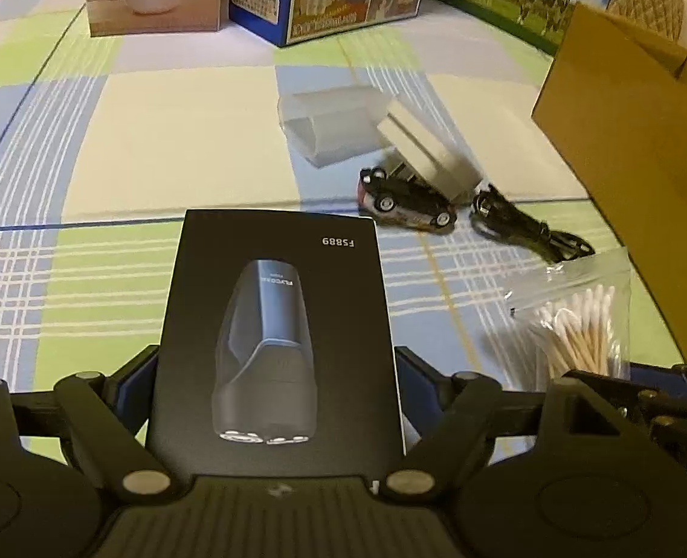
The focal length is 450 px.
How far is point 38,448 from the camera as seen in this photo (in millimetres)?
151

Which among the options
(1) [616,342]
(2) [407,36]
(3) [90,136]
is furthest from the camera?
(2) [407,36]

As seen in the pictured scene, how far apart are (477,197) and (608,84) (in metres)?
0.157

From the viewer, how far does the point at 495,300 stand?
0.251m

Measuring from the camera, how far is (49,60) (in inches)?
12.25

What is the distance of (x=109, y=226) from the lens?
0.228 m

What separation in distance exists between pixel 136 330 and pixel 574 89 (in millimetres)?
370

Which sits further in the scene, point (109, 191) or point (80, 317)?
point (109, 191)

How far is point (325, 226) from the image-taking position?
0.554 ft

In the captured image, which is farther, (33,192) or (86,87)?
(86,87)

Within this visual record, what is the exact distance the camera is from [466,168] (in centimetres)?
25.4

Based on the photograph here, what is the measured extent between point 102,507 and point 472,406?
7.2cm

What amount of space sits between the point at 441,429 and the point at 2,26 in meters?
0.567

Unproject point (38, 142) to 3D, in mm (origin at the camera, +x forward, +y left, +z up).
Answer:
(253, 211, 94)

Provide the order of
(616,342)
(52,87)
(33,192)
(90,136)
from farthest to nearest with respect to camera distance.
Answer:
(52,87)
(90,136)
(33,192)
(616,342)

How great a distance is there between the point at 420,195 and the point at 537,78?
1.040 feet

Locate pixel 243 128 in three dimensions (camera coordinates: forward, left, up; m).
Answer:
(0.296, 0.068, 0.104)

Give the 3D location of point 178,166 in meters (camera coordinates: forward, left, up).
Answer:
(0.264, 0.103, 0.071)

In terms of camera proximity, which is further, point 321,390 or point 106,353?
point 106,353

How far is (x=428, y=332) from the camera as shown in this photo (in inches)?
9.08

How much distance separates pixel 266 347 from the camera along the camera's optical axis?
13.3 cm

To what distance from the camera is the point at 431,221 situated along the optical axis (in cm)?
26.4

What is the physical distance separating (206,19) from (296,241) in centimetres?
32.5
